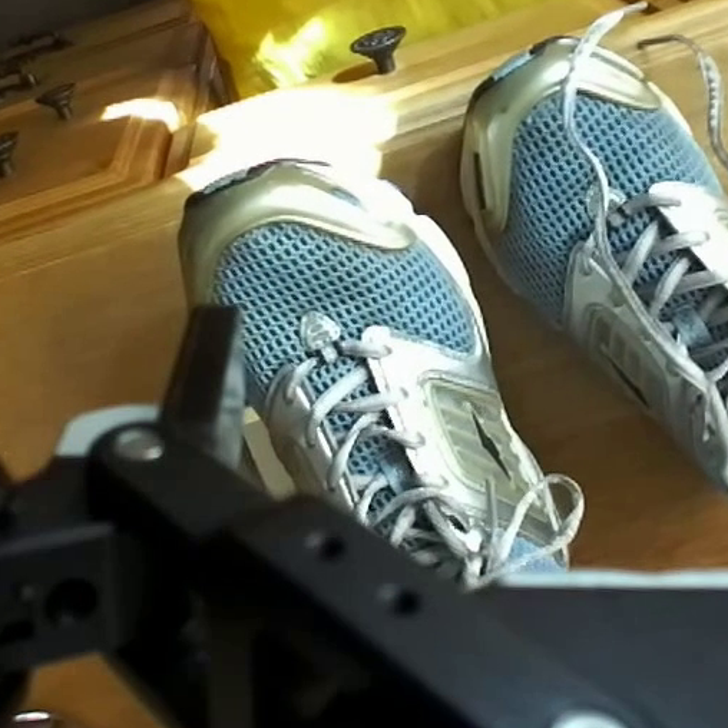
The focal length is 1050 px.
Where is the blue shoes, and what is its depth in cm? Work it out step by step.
Position in the image: (350, 293)
Edges: (272, 442), (484, 319)
Size in the image = sqrt((484 - 272)^2 + (442 - 319)^2) = 245 px
Physical size ≈ 9.7 cm
Distance from the camera = focal length * physical size / size in the image = 1050 * 9.7 / 245 = 41.6 cm
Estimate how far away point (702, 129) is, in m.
0.48
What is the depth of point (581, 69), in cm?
40.6
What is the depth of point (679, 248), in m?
0.41
